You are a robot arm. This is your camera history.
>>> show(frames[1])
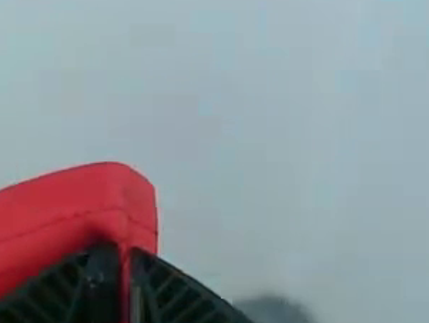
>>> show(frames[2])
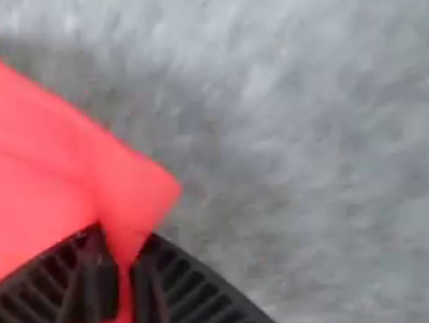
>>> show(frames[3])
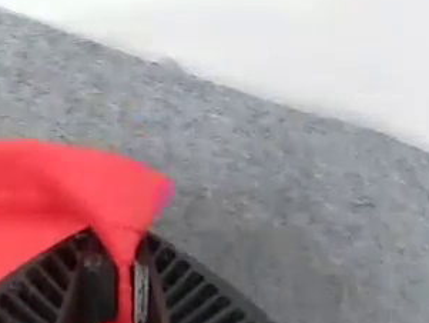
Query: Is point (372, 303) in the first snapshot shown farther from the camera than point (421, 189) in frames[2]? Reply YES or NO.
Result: YES
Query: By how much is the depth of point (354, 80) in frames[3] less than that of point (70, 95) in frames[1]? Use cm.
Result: 23.9 cm
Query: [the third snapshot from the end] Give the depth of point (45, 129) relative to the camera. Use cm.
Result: 55.0 cm
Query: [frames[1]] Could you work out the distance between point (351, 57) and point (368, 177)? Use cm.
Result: 12.1 cm
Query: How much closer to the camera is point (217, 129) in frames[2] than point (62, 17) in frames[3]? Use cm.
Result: 13.7 cm
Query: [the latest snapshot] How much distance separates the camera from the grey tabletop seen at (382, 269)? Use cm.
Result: 27.8 cm
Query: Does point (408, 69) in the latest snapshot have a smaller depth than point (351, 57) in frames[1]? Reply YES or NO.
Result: YES
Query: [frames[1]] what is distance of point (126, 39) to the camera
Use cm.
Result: 54.3 cm
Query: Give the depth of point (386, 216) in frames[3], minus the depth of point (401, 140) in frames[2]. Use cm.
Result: 12.7 cm
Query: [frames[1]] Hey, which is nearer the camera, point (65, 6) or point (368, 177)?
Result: Point (65, 6)
